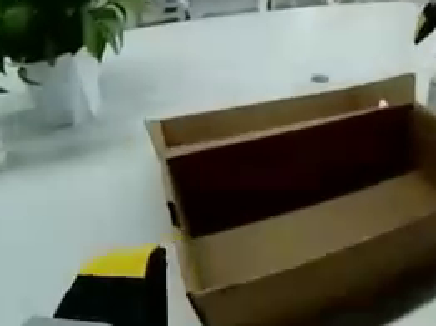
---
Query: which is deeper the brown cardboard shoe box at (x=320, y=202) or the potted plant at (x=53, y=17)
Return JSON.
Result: {"answer": "potted plant"}
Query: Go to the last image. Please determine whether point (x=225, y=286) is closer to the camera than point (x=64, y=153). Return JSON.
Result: {"answer": true}
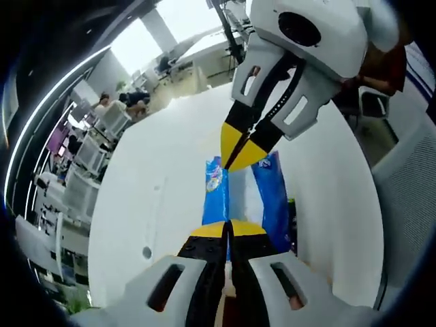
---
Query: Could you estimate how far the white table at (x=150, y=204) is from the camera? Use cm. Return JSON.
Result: {"answer_cm": 39.8}
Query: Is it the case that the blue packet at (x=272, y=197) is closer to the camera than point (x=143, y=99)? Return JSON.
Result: {"answer": true}
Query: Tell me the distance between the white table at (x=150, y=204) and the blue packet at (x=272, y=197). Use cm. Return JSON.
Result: {"answer_cm": 40.3}
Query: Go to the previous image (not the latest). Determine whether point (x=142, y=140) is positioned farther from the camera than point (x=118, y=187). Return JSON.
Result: {"answer": true}
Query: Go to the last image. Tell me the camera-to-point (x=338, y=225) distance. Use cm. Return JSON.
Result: {"answer_cm": 19.1}
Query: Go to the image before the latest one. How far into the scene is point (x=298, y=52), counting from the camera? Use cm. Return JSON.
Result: {"answer_cm": 76.0}
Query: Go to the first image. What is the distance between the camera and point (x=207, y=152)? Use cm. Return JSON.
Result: {"answer_cm": 33.5}
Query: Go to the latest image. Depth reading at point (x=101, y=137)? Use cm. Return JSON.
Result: {"answer_cm": 254.3}
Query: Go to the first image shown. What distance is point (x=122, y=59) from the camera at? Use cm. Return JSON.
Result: {"answer_cm": 84.7}
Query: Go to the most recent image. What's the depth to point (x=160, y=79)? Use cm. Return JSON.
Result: {"answer_cm": 367.3}
